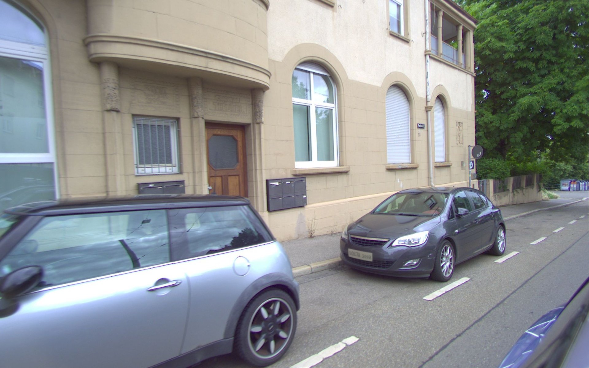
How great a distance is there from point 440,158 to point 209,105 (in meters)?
10.4

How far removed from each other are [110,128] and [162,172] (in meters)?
1.09

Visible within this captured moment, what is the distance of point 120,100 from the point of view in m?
4.79

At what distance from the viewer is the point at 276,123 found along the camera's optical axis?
6949 millimetres

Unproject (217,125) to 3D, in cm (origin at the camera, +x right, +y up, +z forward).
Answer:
(-151, 109, 627)

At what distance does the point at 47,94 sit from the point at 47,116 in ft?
1.03

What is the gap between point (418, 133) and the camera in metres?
11.2

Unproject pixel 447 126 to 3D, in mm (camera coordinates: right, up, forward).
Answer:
(6736, 2234, 13077)

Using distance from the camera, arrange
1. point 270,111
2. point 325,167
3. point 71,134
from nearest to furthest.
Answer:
point 71,134 < point 270,111 < point 325,167

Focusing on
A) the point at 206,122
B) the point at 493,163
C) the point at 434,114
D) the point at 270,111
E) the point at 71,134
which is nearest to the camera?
the point at 71,134

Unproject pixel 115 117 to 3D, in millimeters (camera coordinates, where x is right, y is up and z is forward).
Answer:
(-2706, 938, 4710)

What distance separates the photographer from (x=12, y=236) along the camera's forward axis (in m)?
2.55

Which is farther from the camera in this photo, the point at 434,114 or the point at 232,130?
the point at 434,114

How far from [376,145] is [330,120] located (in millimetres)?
1749

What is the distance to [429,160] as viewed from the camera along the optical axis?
11.8 meters

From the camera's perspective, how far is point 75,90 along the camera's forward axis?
448 cm

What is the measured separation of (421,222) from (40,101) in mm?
6196

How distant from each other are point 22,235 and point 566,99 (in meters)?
24.4

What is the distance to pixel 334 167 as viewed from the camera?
8091 millimetres

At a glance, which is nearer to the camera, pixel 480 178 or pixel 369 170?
pixel 369 170

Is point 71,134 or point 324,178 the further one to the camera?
point 324,178

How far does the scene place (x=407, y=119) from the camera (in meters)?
11.1

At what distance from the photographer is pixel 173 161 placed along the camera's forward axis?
565 centimetres
